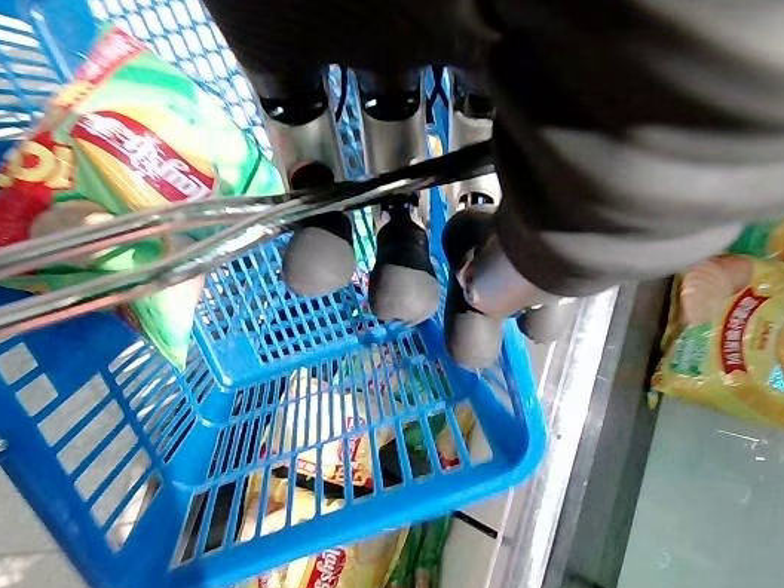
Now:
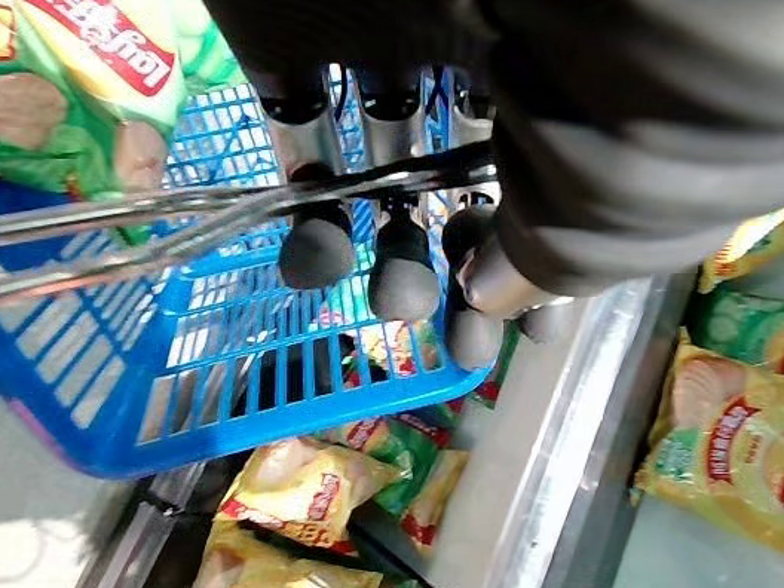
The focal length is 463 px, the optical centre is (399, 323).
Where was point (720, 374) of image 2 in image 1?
[727, 269]
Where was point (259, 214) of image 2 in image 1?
moved
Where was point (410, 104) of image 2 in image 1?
on the gripper
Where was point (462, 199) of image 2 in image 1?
on the gripper
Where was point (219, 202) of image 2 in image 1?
moved
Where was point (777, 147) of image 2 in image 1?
on the gripper
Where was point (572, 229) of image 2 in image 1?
on the gripper
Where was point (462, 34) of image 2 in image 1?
on the gripper
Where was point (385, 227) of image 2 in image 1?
on the gripper
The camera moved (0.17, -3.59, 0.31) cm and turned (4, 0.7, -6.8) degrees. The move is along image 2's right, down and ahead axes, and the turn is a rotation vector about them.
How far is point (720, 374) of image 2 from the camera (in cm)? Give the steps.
In image 1: (727, 269)
Lens distortion: small
Without the rotation = (727, 269) rotated by (-4, -0.7, 6.8) degrees = (720, 340)
Shift in y = 340 - 374 = -34 px
Pixels from centre = 340 - 323 = 17 px
Depth = (focal length * move down - pixels from centre * move ahead) / shift = (463 * (-3.59) - 17 * 0.31) / (-34) = (-1662.17 - 5.27) / (-34) = -1667.44 / (-34) = 49.0 cm
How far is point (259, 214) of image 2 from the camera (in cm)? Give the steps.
In image 1: it moved, so can't triangulate
Depth ≈ 11.2 cm
